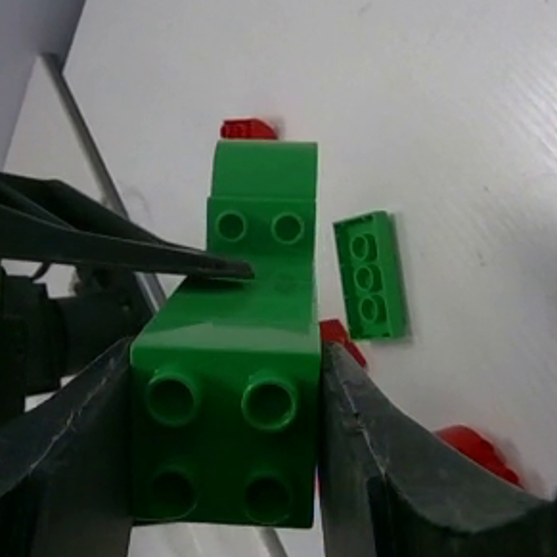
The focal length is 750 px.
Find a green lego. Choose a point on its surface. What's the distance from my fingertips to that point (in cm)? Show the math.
Where the fingertips would meet: at (231, 352), depth: about 14.9 cm
Green lego: at (368, 261), depth: about 38.3 cm
Forward = object depth - fingertip depth = 38.3 - 14.9 = 23.4 cm
Right of the fingertips: about 6.1 cm
Down from the fingertips: about -1.7 cm
Straight-line distance = sqrt(forward^2 + right^2 + down^2) = sqrt(23.4^2 + 6.1^2 + (-1.7)^2) = 24.2 cm
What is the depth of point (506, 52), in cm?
31.7
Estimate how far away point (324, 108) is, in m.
0.41
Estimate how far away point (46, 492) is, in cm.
7.7
